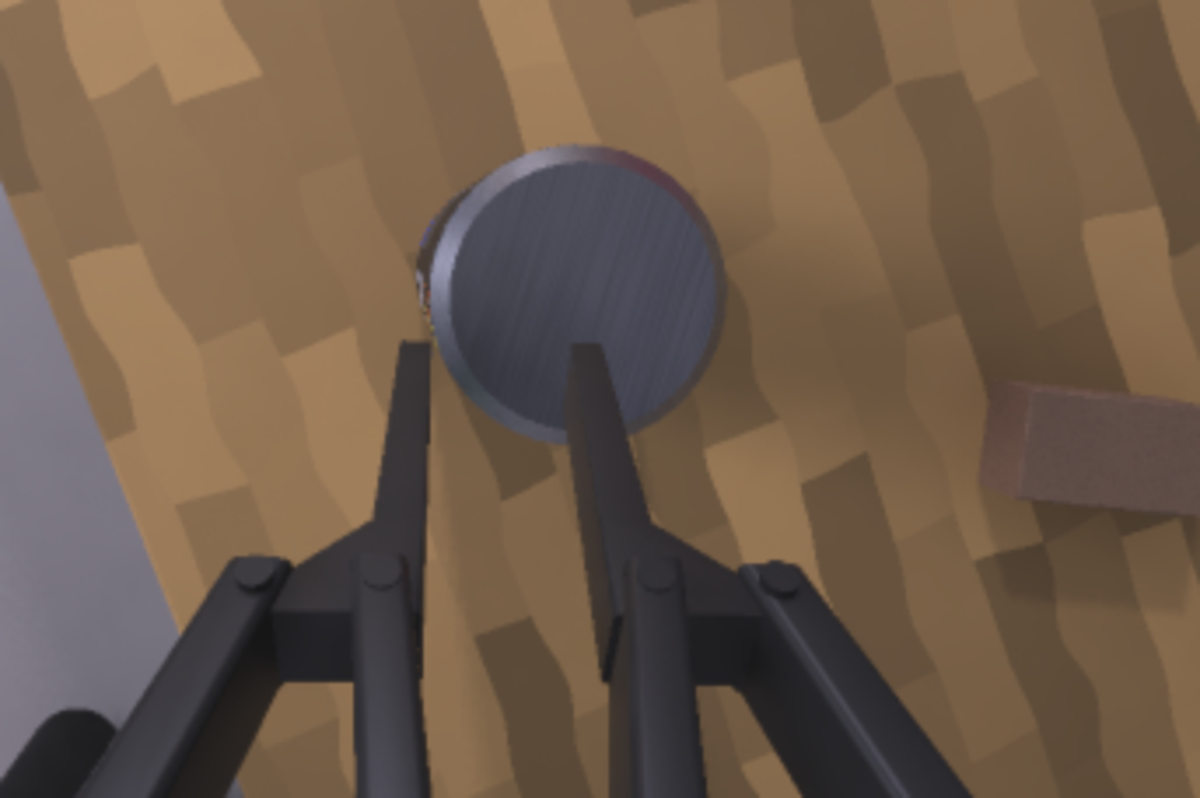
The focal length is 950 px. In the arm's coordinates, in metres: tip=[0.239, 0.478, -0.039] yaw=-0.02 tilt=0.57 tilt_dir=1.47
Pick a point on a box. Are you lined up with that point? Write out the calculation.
Box: pixel (1096, 449)
Going straight down, the gripper lands at: (475, 344)
Offset right in the image: about 0.220 m
Offset up in the image: about -0.045 m
Image right, in the arm's axes = (cos(yaw), sin(yaw)) = (cos(-0.02), sin(-0.02)) = (1.000, -0.020)
Image up, in the arm's axes = (-sin(yaw), cos(yaw)) = (0.020, 1.000)
Move = offset right * image right + offset up * image up = 0.220 * (1.000, -0.020) + (-0.045) * (0.020, 1.000) = (0.219, -0.049) m
New position = tip + move = (0.239, 0.478) + (0.219, -0.049) = (0.458, 0.429) m
Distance to move = sqrt(0.219^2 + (-0.049)^2) = 0.224 m
Lined up (within 0.02 m)? 0.224 >= 0.02, so no
